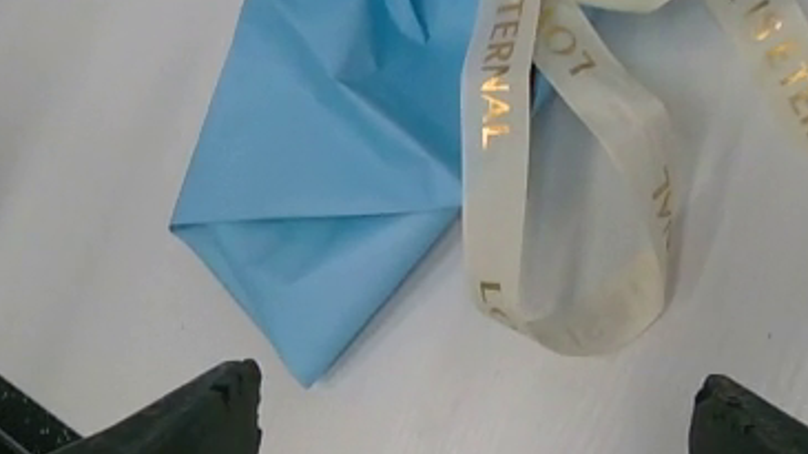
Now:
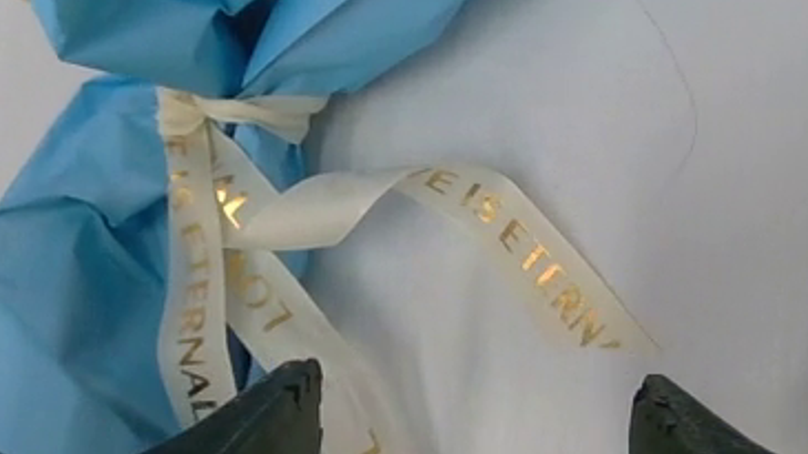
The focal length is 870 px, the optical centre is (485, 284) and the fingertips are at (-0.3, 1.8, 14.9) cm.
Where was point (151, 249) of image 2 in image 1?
[426, 2]
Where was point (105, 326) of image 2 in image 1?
[376, 63]
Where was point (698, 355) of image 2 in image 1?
out of view
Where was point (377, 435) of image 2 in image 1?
[669, 173]
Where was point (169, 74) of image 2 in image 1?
out of view
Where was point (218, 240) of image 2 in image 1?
out of view
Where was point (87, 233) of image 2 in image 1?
out of view
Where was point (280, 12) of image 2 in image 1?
out of view
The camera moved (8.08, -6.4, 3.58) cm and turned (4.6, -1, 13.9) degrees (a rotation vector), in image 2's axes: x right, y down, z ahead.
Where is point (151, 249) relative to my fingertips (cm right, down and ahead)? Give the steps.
In image 1: (426, 2)
Lens distortion: small
Without the rotation = (426, 2) rotated by (-4.6, 1, -13.9) degrees = (386, 97)
Parallax in x = 386 − 151 = 235 px
Pixels from centre = 386 − 485 = -99 px
Depth = (focal length × move right − pixels from centre × move ahead) ÷ parallax = (870 × 8.08 − (-99) × 3.58) ÷ 235 = (7029.6 − (-354.42)) ÷ 235 = 7384.02 ÷ 235 = 31.4 cm
Right of the camera = (x − centre x) × depth ÷ focal length = (151 − 485) × 31.4 ÷ 870 = -12.1 cm
Down from the camera = (y − centre y) × depth ÷ focal length = (249 − 284) × 31.4 ÷ 870 = -1.3 cm
From the fingertips = (right, down, depth) − fingertips = (-12.1, -1.3, 31.4) − (-0.3, 1.8, 14.9) = (-11.8, -3.1, 16.5) cm
Would the fingertips close on that exact spot? no
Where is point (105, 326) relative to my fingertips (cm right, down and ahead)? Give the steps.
In image 1: (376, 63)
Lens distortion: small
Without the rotation = (376, 63) rotated by (-4.6, 1, -13.9) degrees = (352, 166)
Parallax in x = 352 − 105 = 247 px
Pixels from centre = 352 − 485 = -133 px
Depth = (focal length × move right − pixels from centre × move ahead) ÷ parallax = (870 × 8.08 − (-133) × 3.58) ÷ 247 = (7029.6 − (-476.14)) ÷ 247 = 7505.74 ÷ 247 = 30.4 cm
Right of the camera = (x − centre x) × depth ÷ focal length = (105 − 485) × 30.4 ÷ 870 = -13.3 cm
Down from the camera = (y − centre y) × depth ÷ focal length = (326 − 284) × 30.4 ÷ 870 = 1.5 cm
From the fingertips = (right, down, depth) − fingertips = (-13.3, 1.5, 30.4) − (-0.3, 1.8, 14.9) = (-13.0, -0.3, 15.5) cm
Would the fingertips close on that exact spot? no
